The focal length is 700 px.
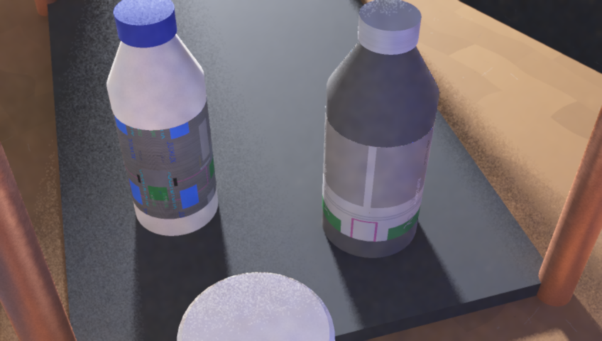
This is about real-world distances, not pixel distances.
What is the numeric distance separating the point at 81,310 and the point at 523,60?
0.404m

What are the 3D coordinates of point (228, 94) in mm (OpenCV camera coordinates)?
(-55, -58, 535)

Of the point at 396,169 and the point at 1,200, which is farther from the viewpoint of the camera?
the point at 396,169

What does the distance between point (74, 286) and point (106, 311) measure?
1.09 inches

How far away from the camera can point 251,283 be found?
0.904 ft

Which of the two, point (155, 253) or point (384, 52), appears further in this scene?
point (155, 253)

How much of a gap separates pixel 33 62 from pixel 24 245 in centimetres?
36.6

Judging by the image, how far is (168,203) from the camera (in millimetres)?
411

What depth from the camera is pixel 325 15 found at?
618 mm

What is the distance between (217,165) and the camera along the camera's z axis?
47.7cm

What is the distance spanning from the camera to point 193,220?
0.427m

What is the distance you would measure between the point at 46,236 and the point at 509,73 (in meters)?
0.377

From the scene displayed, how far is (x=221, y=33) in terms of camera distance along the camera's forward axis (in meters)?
0.596

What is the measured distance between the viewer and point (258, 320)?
0.263 meters

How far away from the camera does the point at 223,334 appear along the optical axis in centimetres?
25.8

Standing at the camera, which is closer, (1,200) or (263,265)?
(1,200)

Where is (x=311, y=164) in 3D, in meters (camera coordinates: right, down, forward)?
(0.007, -0.004, 0.478)

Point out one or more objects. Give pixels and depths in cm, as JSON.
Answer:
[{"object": "bottle", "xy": [378, 134], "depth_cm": 35.2}]
